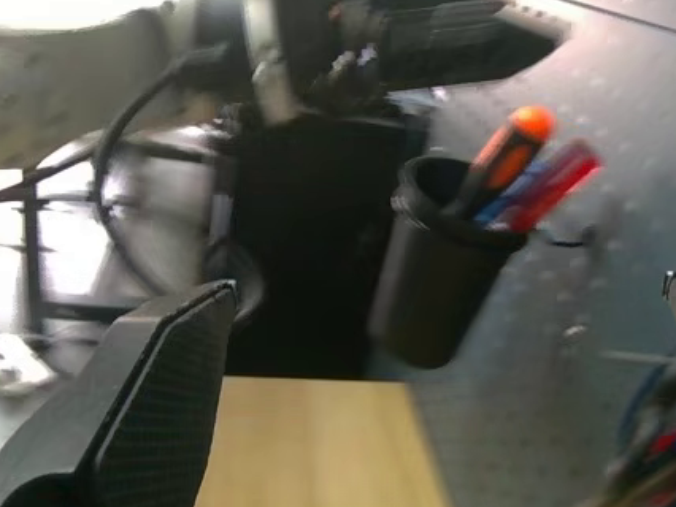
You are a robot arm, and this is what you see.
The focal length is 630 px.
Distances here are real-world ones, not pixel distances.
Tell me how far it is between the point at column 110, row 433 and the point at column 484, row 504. 45.0 cm.
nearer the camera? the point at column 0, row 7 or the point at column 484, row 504 The point at column 0, row 7.
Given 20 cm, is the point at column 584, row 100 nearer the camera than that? No.
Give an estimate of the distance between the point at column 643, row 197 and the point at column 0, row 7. 30.5 cm.
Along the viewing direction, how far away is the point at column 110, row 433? 6.7 cm.
